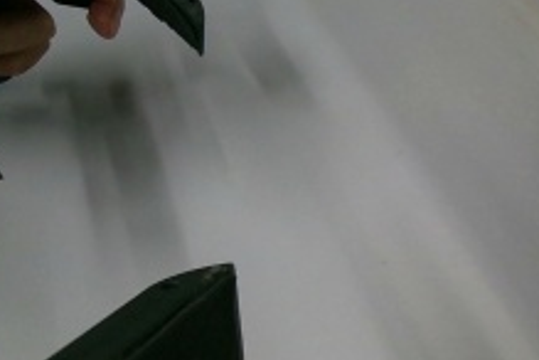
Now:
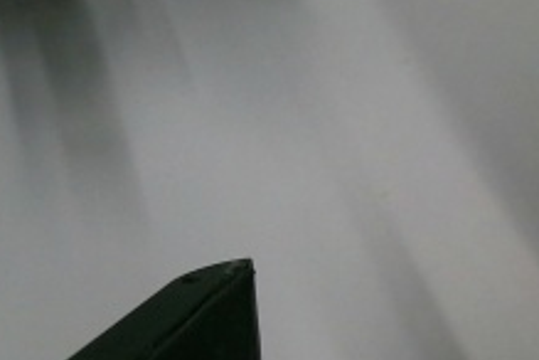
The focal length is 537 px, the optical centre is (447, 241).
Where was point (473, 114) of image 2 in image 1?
[456, 194]
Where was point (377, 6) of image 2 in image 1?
[379, 108]
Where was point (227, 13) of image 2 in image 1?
[258, 118]
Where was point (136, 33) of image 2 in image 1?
[184, 136]
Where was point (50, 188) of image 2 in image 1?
[115, 263]
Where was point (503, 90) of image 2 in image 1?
[480, 173]
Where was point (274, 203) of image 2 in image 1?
[295, 270]
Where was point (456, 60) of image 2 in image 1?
[442, 150]
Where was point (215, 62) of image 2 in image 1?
[248, 158]
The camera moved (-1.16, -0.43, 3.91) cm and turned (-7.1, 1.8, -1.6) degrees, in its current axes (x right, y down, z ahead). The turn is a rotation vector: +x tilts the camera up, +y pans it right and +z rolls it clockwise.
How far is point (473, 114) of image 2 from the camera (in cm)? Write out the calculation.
Match in image 1: (456, 194)
Lens distortion: small
Corrected for the turn = (456, 194) rotated by (7.1, -1.8, 1.6) degrees = (441, 126)
Disparity in x = 441 - 473 = -32 px
Pixels from centre = 441 - 447 = -6 px
Depth = (focal length * move right - pixels from centre * move ahead) / disparity = (537 * (-1.16) - (-6) * 3.91) / (-32) = (-622.92 - (-23.46)) / (-32) = -599.46 / (-32) = 18.7 cm
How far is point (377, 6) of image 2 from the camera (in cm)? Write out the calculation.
Match in image 1: (379, 108)
Lens distortion: small
Corrected for the turn = (379, 108) rotated by (7.1, -1.8, 1.6) degrees = (364, 32)
Disparity in y = 32 - 6 = 26 px
Pixels from centre = 32 - 241 = -209 px
Depth = (focal length * move down - pixels from centre * move ahead) / disparity = (537 * (-0.43) - (-209) * 3.91) / 26 = (-230.91 - (-817.19)) / 26 = 586.28 / 26 = 22.5 cm
